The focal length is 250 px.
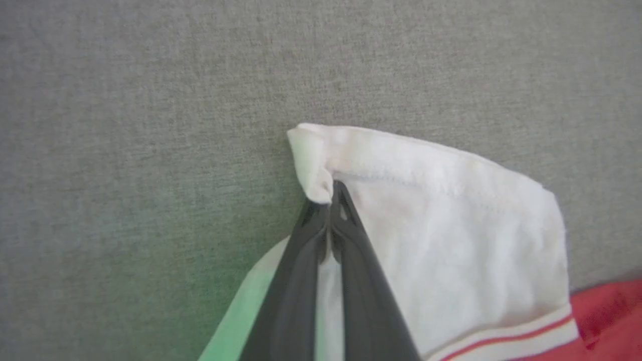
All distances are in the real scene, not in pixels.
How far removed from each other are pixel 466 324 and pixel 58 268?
0.532 feet

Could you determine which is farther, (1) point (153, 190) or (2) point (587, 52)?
(2) point (587, 52)

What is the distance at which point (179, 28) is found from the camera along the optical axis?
8.5 cm

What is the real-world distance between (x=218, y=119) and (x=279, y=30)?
3.9 cm

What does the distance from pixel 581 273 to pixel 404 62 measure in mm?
126

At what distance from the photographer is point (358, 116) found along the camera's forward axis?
0.092 metres

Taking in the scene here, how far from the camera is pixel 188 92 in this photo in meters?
0.085

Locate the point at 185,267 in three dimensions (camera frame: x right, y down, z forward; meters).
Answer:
(-0.048, 0.034, 0.085)

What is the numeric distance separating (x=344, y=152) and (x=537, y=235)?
0.097 metres

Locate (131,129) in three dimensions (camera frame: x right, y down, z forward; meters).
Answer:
(-0.065, -0.014, 0.083)

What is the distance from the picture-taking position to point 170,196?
0.084 meters

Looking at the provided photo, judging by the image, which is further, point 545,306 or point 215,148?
point 545,306

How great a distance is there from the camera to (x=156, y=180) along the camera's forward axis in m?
0.084

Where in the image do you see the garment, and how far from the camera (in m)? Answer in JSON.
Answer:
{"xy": [451, 226], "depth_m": 0.103}

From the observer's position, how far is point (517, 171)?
10.0cm

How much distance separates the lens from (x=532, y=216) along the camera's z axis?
10.5 cm

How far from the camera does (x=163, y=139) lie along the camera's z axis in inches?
3.30
